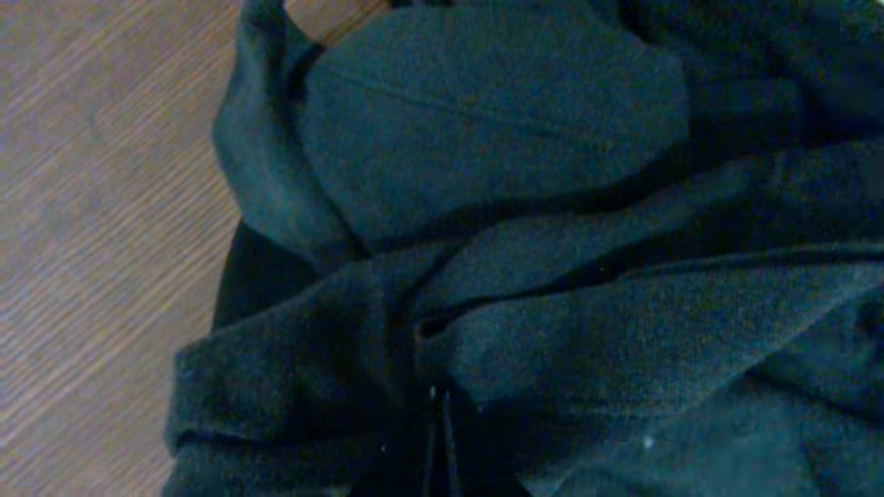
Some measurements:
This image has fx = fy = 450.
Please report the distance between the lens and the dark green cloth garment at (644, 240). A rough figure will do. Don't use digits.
Ten centimetres.
